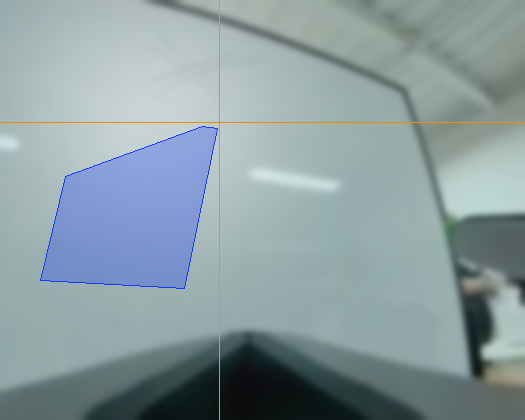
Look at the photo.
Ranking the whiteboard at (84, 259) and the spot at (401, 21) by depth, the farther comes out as the spot at (401, 21).
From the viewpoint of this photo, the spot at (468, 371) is 54.7 centimeters away.
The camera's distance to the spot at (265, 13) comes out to 197.0 centimeters.
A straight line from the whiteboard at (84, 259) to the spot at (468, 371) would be 72.5 centimeters long.
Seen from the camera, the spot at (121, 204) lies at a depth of 34.8 centimeters.
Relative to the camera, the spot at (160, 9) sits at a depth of 47.7 centimeters.
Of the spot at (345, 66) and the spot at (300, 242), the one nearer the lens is the spot at (300, 242).
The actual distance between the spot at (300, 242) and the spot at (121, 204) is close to 25.2 centimeters.
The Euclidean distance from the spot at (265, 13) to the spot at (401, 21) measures 113.5 centimeters.
